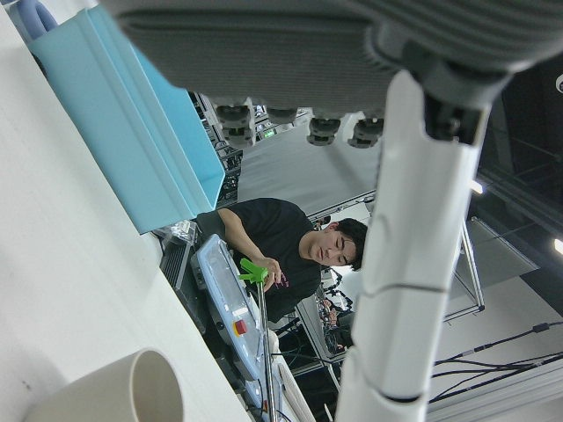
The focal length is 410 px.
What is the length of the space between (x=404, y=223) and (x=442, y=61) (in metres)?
0.030

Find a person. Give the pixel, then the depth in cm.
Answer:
(281,247), 156.6 cm

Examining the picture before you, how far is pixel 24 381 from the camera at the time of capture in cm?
31.3

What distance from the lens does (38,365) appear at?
13.03 inches

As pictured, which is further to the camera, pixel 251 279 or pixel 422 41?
pixel 251 279

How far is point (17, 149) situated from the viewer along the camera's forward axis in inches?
15.98

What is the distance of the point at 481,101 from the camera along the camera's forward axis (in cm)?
7.0

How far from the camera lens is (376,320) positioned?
0.285ft

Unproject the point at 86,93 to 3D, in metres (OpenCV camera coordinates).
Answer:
(-0.251, -0.148, 0.520)

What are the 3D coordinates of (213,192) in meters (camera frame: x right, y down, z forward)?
(-0.111, -0.026, 0.646)

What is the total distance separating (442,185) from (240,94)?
49 millimetres

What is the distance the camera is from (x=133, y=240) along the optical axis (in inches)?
22.44

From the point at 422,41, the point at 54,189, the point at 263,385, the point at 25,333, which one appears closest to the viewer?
the point at 422,41

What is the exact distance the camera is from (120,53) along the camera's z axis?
49.7 cm

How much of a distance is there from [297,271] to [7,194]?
1.277 metres

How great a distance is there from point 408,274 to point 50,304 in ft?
1.250

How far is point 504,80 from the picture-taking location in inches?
2.65

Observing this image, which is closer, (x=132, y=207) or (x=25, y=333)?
(x=25, y=333)
